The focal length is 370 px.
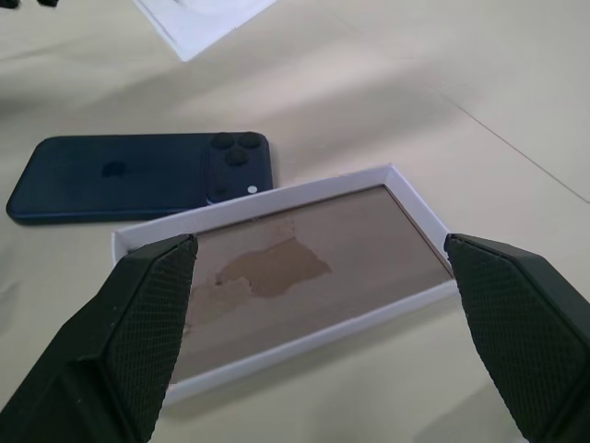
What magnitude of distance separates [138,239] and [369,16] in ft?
1.219

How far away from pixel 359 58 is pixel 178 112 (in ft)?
0.608

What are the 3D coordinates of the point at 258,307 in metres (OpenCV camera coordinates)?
(-0.016, 0.044, 0.186)

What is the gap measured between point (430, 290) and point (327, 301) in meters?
0.053

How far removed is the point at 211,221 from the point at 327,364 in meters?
0.106

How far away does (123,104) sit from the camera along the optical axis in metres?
0.302

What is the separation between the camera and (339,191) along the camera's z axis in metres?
0.238

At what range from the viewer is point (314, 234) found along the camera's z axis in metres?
0.217

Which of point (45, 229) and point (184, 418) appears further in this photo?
point (45, 229)

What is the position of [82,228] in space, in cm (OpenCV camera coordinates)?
(-12.8, 0.4, 22.2)

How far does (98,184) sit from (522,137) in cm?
31.1

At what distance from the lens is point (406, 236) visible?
0.215 m

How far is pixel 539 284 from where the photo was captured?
67 millimetres

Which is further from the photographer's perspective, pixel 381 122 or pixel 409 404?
pixel 381 122

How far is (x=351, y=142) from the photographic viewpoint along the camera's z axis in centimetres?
27.3

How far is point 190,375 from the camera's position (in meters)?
0.163

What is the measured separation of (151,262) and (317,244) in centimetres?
14.5

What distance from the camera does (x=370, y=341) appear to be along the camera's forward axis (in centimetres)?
17.3

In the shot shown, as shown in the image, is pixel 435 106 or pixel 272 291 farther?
pixel 435 106

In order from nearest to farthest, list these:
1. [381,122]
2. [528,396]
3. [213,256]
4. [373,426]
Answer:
[528,396], [373,426], [213,256], [381,122]

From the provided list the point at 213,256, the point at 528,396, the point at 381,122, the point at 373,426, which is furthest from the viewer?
the point at 381,122

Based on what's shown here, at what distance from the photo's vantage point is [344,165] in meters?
0.256

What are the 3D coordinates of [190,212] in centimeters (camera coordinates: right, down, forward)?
(-5.9, -0.5, 21.6)
